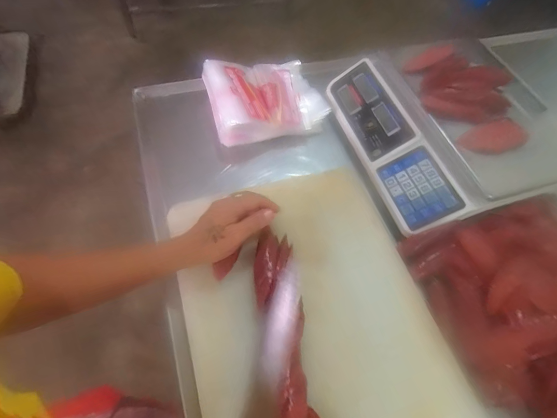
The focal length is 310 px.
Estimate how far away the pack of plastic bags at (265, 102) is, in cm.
56.7
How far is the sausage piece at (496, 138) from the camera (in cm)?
46.1
